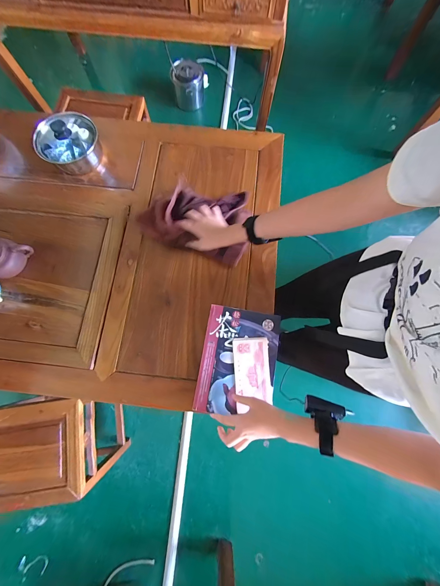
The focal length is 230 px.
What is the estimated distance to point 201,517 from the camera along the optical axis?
1128 millimetres

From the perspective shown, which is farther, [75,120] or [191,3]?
[191,3]

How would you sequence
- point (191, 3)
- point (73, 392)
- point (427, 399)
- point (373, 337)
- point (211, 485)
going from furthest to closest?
point (211, 485), point (191, 3), point (73, 392), point (373, 337), point (427, 399)

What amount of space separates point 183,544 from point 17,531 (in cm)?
78.9

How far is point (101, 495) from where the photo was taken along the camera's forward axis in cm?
120.2

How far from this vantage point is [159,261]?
59.2 cm

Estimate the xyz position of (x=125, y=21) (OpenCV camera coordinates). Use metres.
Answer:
(-0.422, -1.216, 1.034)

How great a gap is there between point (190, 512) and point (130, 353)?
1.078 m

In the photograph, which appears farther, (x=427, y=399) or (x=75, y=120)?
(x=75, y=120)

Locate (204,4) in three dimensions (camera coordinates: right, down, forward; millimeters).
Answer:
(-62, -1195, 959)

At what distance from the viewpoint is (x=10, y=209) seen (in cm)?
63.6

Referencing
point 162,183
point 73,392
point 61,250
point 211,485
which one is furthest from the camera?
point 211,485

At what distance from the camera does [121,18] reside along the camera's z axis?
1.025 meters

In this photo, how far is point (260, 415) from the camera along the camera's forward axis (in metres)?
0.445

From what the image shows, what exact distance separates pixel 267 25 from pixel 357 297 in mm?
1318

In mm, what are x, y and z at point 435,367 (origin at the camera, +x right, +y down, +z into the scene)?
(211, 73, 226)

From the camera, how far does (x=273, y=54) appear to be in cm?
112.1

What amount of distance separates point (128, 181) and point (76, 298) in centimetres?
36.6

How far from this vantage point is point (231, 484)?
1262mm

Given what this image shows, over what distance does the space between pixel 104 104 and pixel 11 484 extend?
5.318ft

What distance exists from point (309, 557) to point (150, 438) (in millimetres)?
1093

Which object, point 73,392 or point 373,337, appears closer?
point 373,337

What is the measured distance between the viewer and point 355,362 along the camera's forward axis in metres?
0.424
